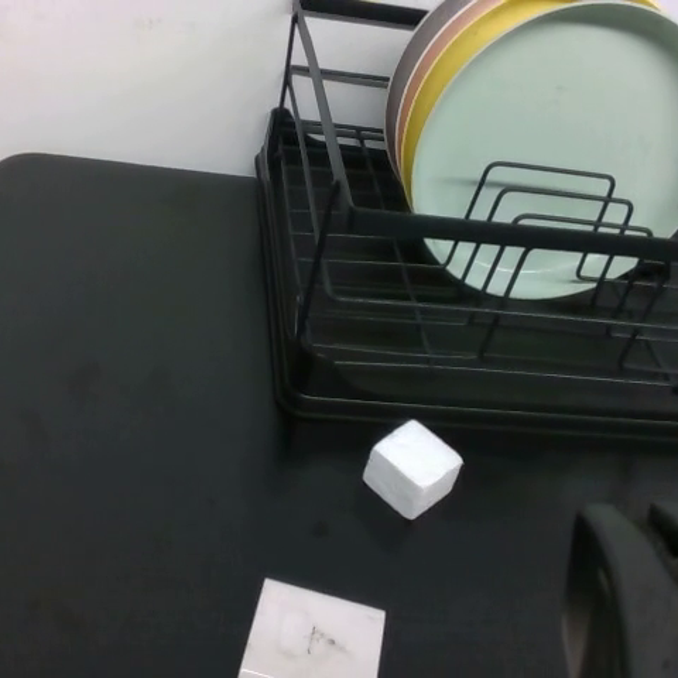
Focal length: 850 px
Edge to edge, the white cube at (x=413, y=469) spans 4.4 cm.
The rack lies at roughly 57.8 cm from the camera.
